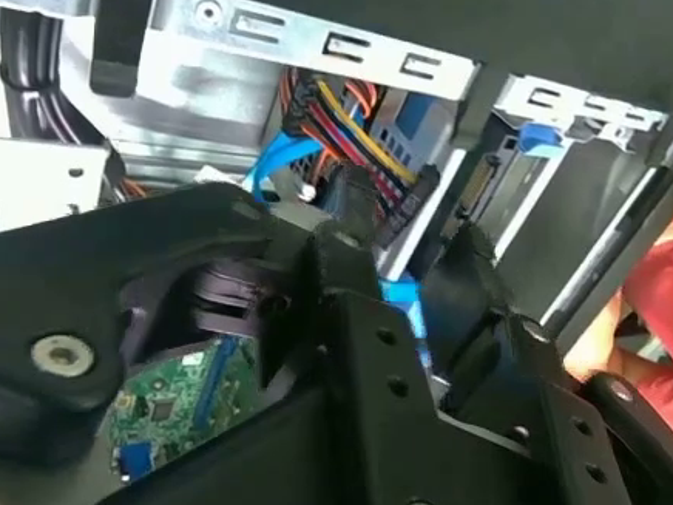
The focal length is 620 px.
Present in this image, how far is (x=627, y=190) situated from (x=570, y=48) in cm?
9.5

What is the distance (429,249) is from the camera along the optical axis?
0.235 meters

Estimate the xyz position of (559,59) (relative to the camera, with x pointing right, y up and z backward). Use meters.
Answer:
(0.061, 0.052, -0.164)

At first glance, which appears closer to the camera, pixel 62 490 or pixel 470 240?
pixel 62 490

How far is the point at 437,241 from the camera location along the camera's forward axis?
9.15 inches

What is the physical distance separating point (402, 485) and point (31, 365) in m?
0.041

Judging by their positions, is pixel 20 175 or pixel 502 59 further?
pixel 502 59

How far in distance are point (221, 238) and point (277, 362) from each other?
0.025 meters

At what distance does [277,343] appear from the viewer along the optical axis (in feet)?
0.361

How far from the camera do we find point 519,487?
0.267 ft

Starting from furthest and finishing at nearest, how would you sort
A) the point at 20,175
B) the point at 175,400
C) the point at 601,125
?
the point at 175,400 > the point at 601,125 > the point at 20,175

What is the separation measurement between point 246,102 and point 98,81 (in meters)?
0.215

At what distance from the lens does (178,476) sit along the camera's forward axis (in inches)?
2.55

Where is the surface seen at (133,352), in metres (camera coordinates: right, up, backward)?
(-0.030, -0.015, -0.093)

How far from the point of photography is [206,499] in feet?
0.207

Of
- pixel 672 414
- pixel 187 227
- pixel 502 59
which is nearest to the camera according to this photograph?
pixel 187 227

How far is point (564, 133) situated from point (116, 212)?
16.5 centimetres

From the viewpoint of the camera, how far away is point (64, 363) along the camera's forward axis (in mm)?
66

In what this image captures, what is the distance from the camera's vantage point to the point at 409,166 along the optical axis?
233mm

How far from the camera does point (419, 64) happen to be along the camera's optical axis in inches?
5.96

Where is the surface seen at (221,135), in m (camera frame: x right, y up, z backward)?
(-0.063, 0.064, -0.340)

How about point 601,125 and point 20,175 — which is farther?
point 601,125
